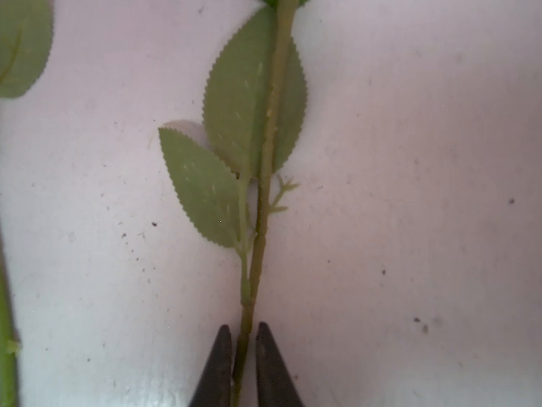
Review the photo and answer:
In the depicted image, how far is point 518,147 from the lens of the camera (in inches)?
4.39

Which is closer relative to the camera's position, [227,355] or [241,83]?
[227,355]

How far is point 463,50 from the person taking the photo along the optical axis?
0.374 ft

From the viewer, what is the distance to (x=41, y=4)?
0.326 feet

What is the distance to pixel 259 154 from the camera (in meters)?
0.096

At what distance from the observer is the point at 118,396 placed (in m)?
0.092

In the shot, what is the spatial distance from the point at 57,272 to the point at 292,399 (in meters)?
0.103

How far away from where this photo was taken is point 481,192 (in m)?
0.109

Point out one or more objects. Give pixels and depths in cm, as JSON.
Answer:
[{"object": "thin stem", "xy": [261, 227], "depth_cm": 9.8}]

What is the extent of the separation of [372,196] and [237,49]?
80 millimetres

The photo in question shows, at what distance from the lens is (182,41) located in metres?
0.105

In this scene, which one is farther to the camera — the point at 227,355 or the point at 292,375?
the point at 292,375

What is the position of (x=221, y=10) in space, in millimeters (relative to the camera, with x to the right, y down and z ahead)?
(-24, -84, 108)

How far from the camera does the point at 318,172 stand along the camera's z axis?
105 mm

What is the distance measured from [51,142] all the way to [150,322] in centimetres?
8.8

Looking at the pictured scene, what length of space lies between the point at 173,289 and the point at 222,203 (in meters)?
0.040

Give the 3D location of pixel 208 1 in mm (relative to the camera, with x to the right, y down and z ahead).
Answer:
(-29, -88, 108)
